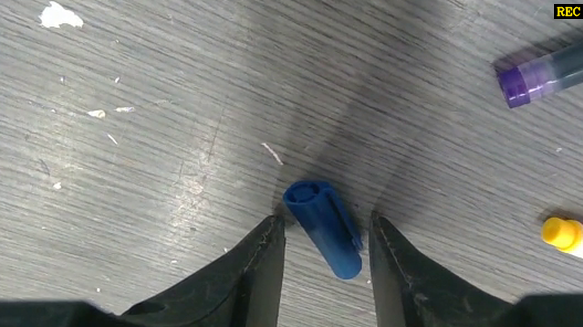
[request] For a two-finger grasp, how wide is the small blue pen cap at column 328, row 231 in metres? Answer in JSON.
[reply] {"result_m": 0.016}
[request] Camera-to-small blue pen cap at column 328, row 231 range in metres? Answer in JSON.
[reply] {"result_m": 0.140}
